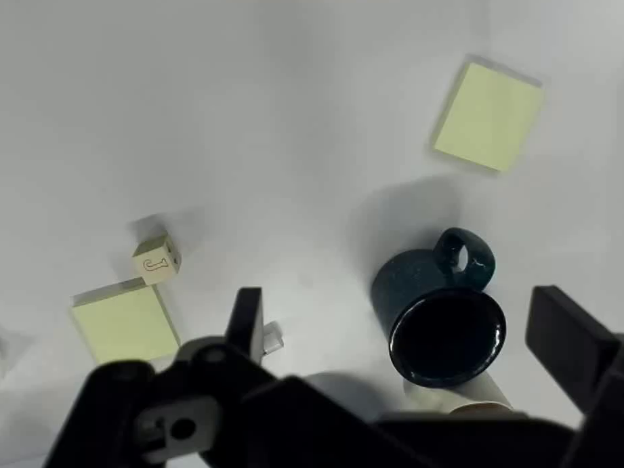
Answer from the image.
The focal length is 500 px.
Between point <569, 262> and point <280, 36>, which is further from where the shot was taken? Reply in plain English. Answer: Point <569, 262> is the farther one.
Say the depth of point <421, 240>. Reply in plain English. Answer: It's roughly 48.6 cm from the lens.
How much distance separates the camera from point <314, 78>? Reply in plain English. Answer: That's 41.4 cm.
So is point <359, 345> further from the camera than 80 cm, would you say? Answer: No
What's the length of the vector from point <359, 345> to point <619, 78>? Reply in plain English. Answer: Looks like 34.9 cm.
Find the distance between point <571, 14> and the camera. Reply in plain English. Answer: I'd say 42.1 cm.
